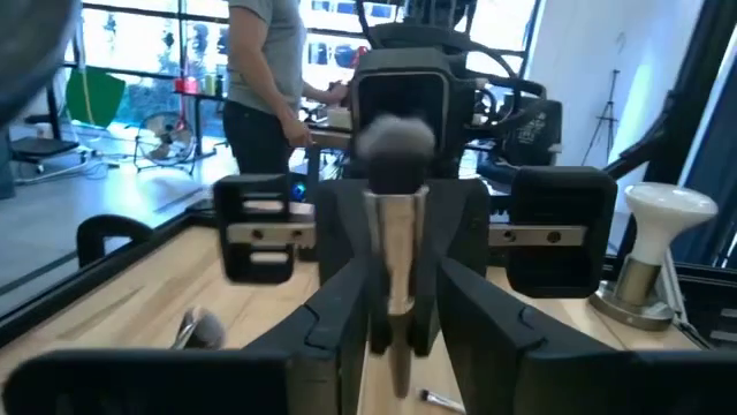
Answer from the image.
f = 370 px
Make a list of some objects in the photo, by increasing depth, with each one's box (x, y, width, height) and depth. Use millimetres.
1. white light bulb: [625, 182, 92, 83], 449 mm
2. metal lamp base: [588, 281, 86, 50], 481 mm
3. black tripod: [582, 69, 38, 97], 3609 mm
4. silver fan: [136, 112, 59, 54], 3706 mm
5. red container: [174, 77, 24, 18], 3709 mm

